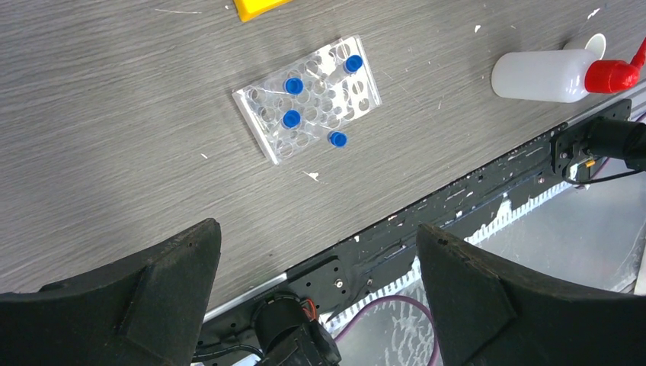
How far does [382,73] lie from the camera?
1.243ft

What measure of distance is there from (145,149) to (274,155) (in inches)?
4.75

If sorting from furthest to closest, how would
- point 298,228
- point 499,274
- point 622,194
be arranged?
point 622,194
point 298,228
point 499,274

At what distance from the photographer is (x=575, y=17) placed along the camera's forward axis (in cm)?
48.0

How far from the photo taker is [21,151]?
0.873 feet

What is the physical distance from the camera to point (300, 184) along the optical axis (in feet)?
1.243

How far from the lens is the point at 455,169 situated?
0.472 m

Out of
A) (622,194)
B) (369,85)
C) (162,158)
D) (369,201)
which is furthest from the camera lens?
(622,194)

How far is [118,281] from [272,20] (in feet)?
0.975

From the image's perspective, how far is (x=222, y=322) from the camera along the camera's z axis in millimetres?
385

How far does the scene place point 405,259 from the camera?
48.0 cm

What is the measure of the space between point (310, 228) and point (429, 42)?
0.869 feet

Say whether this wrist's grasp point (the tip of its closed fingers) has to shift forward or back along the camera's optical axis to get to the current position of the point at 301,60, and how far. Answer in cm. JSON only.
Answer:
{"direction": "forward", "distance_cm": 17.2}

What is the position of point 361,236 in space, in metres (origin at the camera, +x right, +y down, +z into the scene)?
(0.052, 0.068, 0.437)

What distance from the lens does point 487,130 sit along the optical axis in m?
0.476

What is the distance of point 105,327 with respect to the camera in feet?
0.231

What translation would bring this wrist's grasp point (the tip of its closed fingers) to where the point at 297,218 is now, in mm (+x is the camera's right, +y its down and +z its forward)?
(-27, 22, 241)

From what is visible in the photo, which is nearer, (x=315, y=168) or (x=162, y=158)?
(x=162, y=158)

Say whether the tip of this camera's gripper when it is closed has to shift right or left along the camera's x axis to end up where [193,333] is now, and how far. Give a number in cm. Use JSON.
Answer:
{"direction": "left", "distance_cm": 4.4}

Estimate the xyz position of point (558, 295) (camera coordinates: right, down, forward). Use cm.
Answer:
(4.6, 2.1, 6.3)

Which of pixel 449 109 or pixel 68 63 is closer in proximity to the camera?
pixel 68 63

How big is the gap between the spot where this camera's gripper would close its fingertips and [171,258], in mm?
66

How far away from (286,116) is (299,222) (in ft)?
0.537

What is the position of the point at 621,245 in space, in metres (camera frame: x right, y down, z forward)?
(0.697, 0.140, 0.761)

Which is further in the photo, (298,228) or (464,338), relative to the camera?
(298,228)

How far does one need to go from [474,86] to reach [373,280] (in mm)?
299

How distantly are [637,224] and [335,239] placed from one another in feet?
2.615
